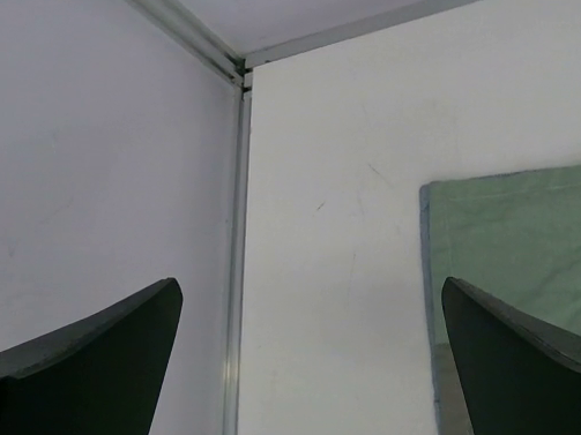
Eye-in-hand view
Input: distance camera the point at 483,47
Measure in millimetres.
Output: Roughly 470 millimetres.
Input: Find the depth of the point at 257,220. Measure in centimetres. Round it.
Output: Roughly 56 centimetres.
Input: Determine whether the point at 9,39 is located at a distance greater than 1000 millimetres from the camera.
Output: No.
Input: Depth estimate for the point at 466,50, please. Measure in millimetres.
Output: Roughly 479 millimetres.
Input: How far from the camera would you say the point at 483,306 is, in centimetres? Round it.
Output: Roughly 11 centimetres.
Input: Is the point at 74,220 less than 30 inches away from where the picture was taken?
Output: Yes.
